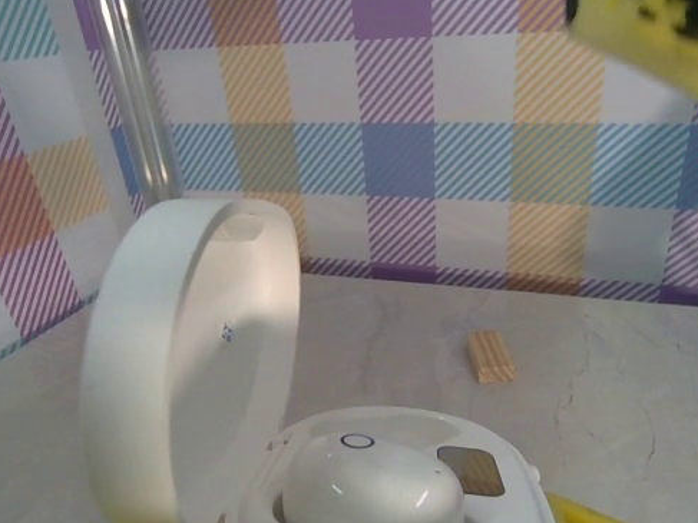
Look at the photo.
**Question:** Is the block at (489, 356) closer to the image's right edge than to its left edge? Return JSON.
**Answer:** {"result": "yes"}

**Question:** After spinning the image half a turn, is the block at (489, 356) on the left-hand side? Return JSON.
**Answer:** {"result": "yes"}

